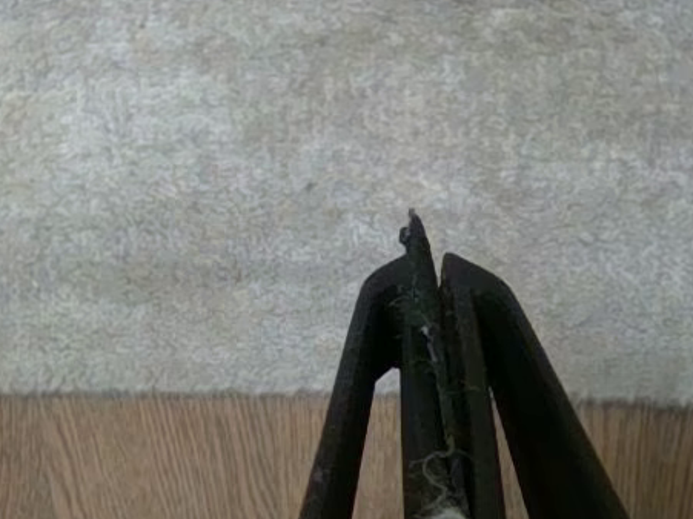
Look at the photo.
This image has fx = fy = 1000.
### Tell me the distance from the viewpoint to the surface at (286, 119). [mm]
Around 470 millimeters.

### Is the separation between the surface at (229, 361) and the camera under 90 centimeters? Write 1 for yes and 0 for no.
1

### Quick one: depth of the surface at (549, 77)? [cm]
I'd estimate 45.7 centimeters.

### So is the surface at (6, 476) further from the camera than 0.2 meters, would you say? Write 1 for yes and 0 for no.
1

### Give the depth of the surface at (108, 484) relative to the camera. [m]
About 0.546 meters from the camera.

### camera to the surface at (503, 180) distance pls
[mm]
Estimated at 472 millimeters.

